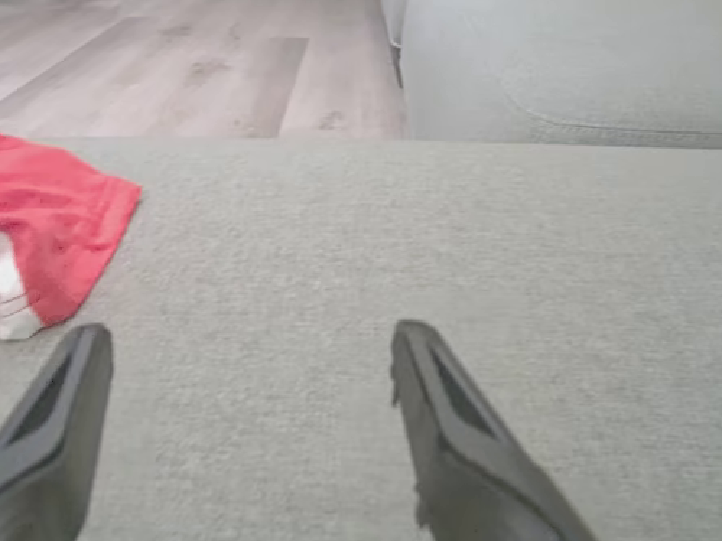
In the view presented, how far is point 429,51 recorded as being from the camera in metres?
1.123

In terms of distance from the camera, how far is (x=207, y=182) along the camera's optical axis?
378 millimetres

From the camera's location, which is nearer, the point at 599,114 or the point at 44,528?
the point at 44,528

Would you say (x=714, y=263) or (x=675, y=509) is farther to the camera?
(x=714, y=263)

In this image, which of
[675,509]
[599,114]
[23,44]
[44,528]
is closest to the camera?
[44,528]

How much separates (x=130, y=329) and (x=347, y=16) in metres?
2.576

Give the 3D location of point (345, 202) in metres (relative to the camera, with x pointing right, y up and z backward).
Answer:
(-0.008, 0.033, -0.354)

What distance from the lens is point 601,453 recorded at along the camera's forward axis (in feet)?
0.712

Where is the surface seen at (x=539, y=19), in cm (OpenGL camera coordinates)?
(20.6, 29.7, -88.2)

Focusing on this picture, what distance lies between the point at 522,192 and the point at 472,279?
0.323ft

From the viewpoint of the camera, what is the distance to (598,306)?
0.280 meters

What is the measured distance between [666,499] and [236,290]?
161mm

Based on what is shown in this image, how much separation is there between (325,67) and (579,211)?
1.763m

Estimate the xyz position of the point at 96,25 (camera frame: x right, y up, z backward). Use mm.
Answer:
(-956, 894, -2467)

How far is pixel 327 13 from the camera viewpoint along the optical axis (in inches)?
105.79

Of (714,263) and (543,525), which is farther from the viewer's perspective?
(714,263)

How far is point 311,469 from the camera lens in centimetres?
20.4

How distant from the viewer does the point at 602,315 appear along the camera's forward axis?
0.275 meters

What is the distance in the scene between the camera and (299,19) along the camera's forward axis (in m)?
2.584

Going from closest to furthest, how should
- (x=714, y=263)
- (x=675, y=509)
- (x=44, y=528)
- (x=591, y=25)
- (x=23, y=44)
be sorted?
(x=44, y=528)
(x=675, y=509)
(x=714, y=263)
(x=591, y=25)
(x=23, y=44)

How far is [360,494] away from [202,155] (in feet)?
0.929

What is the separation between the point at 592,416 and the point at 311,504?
93 millimetres

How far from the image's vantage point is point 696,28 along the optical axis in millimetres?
809
